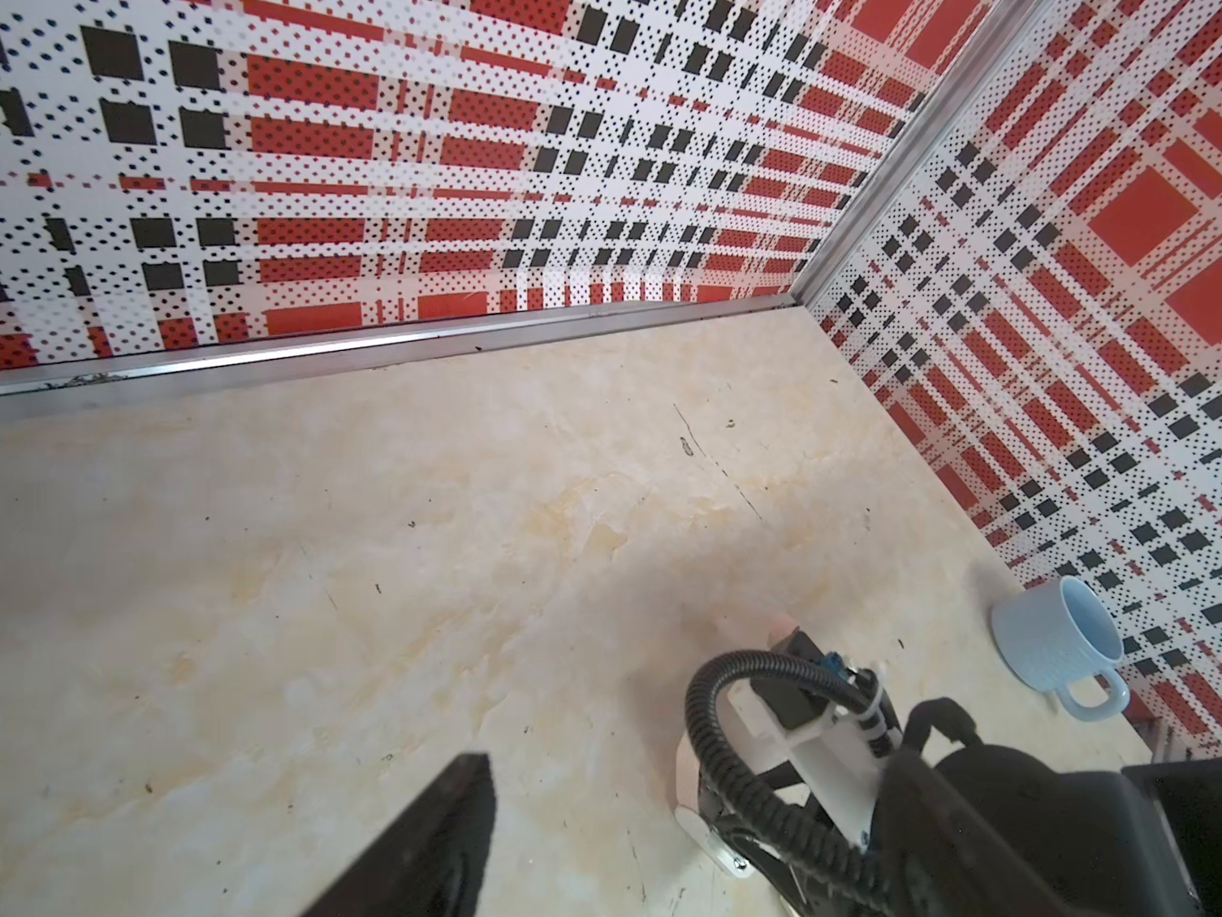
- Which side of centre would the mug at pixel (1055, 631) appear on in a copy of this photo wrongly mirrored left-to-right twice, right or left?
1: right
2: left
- 1
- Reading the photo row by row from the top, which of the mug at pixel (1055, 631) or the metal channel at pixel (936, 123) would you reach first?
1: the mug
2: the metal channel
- 2
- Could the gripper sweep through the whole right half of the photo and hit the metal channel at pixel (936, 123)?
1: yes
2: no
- 1
